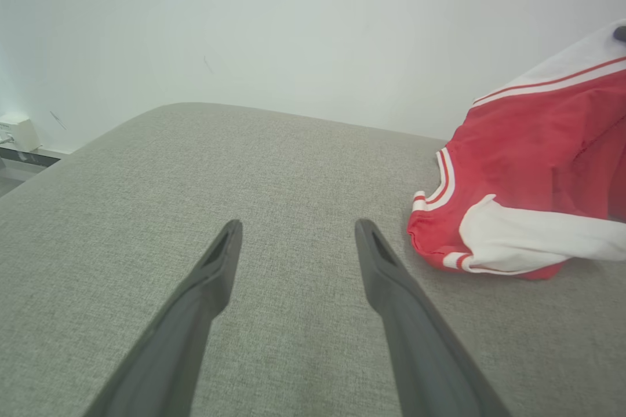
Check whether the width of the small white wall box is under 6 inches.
Yes
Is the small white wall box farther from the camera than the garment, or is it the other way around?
The small white wall box
